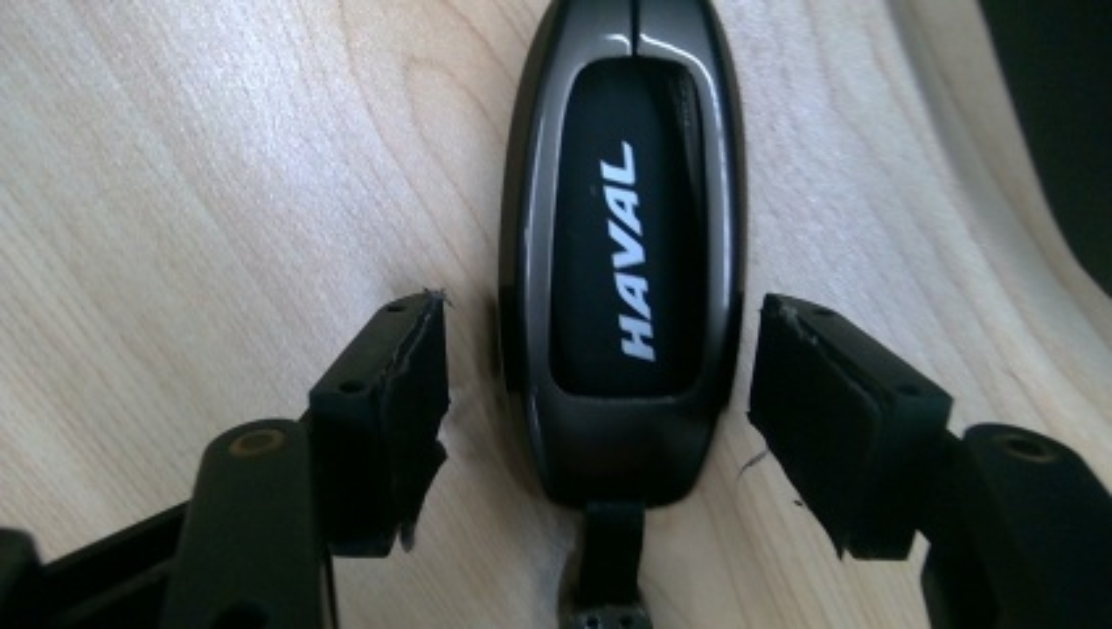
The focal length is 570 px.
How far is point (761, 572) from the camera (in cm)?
12.8
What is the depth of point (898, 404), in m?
0.07
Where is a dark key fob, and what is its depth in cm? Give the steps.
Position in the image: (622, 216)
Edge pixels: (502, 252), (743, 252)
Apparent span = 743 − 502 = 241 px
Real span ≈ 3.9 cm
Depth = focal length × real span / apparent span = 570 × 3.9 / 241 = 9.2 cm
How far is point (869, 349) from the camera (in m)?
0.08
